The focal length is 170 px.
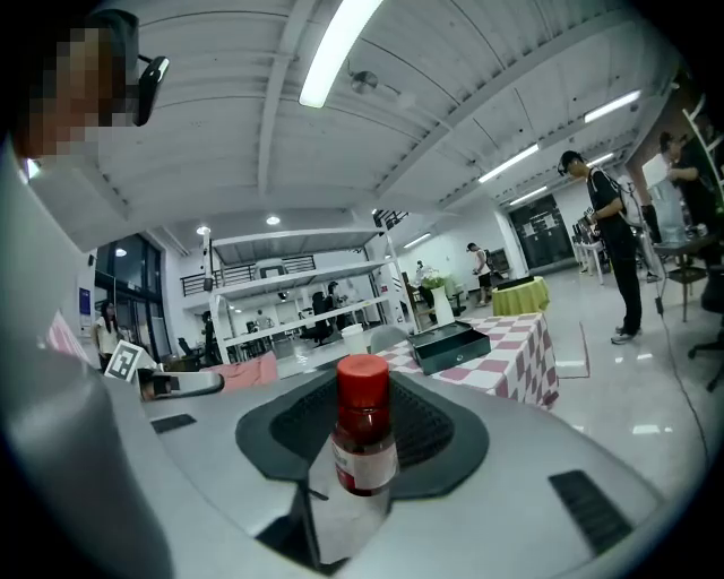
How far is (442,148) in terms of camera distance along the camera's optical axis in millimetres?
2116

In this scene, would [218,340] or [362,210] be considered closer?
[218,340]

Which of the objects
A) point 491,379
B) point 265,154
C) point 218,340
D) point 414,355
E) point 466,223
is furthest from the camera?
point 466,223

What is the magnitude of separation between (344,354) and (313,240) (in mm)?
1302

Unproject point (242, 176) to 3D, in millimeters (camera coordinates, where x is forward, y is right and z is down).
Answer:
(1696, -1567, -1439)

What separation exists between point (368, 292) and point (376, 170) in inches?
132.63

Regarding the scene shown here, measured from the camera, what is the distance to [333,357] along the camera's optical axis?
5.088 feet

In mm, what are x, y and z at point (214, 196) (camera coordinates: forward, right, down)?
(1708, -2035, -1255)

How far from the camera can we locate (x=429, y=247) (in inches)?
206.87

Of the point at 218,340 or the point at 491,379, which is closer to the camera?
the point at 491,379

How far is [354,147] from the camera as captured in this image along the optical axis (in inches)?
73.51

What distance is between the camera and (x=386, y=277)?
2370mm

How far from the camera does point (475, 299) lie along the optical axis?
4.283m

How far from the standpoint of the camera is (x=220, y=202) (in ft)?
5.800

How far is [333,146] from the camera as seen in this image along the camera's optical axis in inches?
69.32

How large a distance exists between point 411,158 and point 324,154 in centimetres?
126.6

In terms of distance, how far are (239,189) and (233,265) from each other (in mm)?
1097

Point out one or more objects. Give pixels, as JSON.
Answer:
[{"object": "white label", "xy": [373, 468]}]
